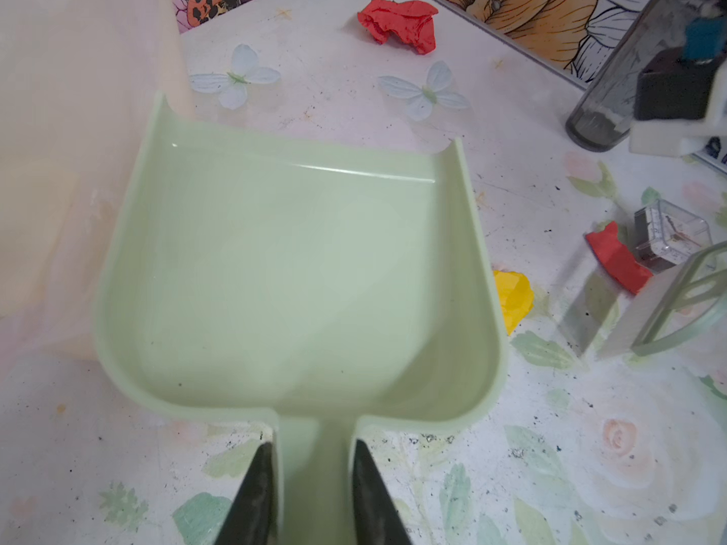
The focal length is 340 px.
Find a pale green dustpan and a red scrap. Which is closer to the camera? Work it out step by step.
Pale green dustpan: at (299, 304), depth: about 13.3 cm
Red scrap: at (387, 17), depth: about 45.2 cm
Comparison: 13.3 < 45.2
Closer to the camera: pale green dustpan
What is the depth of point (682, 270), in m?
0.268
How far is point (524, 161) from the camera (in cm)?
39.2
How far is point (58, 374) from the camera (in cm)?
26.8
